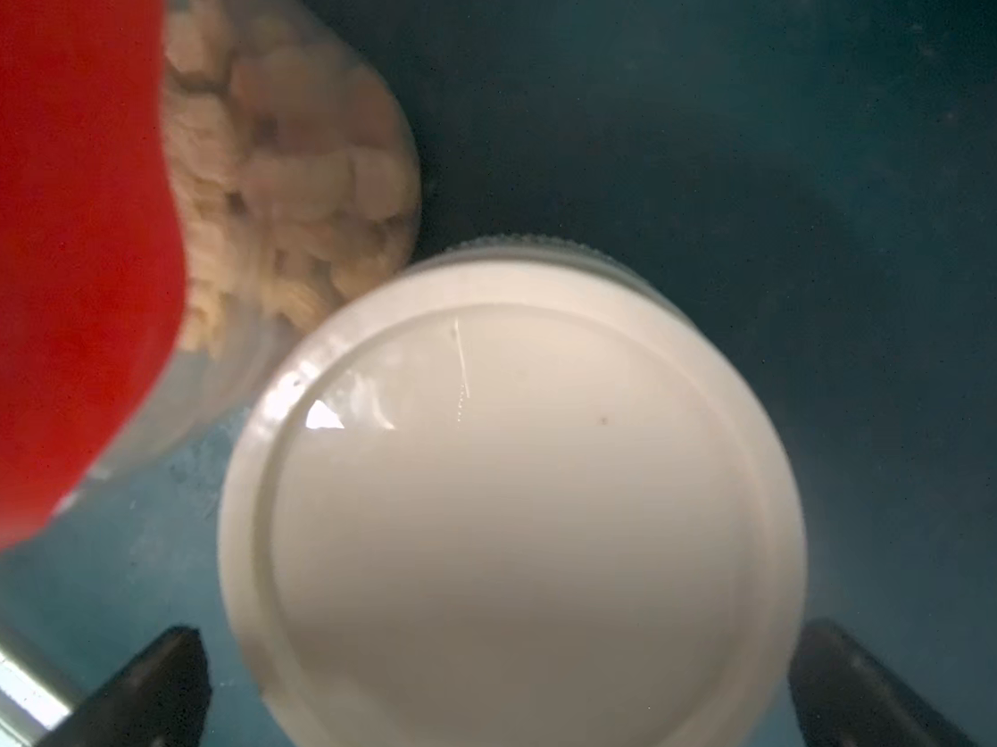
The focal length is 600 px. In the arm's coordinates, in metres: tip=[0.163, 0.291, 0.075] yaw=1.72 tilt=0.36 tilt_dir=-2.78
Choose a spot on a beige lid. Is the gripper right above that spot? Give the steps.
Beige lid: pixel (514, 541)
Where the gripper would land: (497, 662)
Gap right in the image ~ 0.003 m
Gap up in the image ~ 0.025 m
Image right, in the arm's axes = (cos(yaw), sin(yaw)) = (cos(1.72), sin(1.72)) = (-0.149, 0.989)
Image up, in the arm's axes = (-sin(yaw), cos(yaw)) = (-0.989, -0.149)
Move = gap right * image right + gap up * image up = 0.003 * (-0.149, 0.989) + 0.025 * (-0.989, -0.149) = (-0.025, -0.001) m
Goal = tip + move = (0.163, 0.291) + (-0.025, -0.001) = (0.138, 0.290) m
Length of the move = sqrt((-0.025)**2 + (-0.001)**2) = 0.025 m
Lined up (within 0.02 m)? 0.025 >= 0.02, so no
